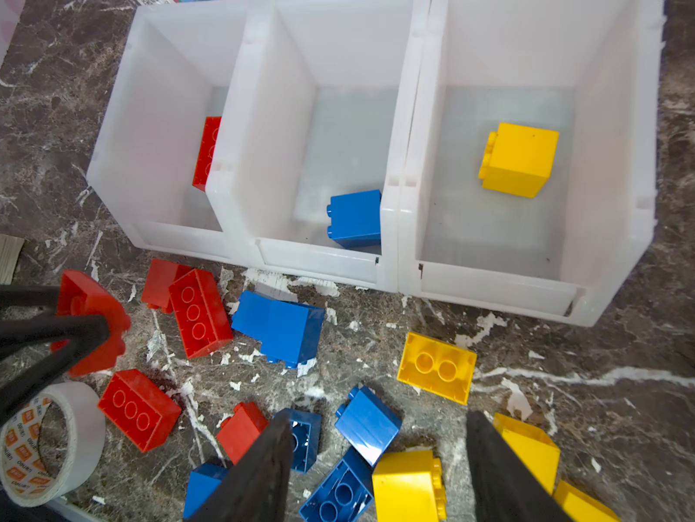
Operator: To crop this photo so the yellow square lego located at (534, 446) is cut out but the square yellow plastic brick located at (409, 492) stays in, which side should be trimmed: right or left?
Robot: right
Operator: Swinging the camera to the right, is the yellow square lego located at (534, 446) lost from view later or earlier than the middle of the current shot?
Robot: later
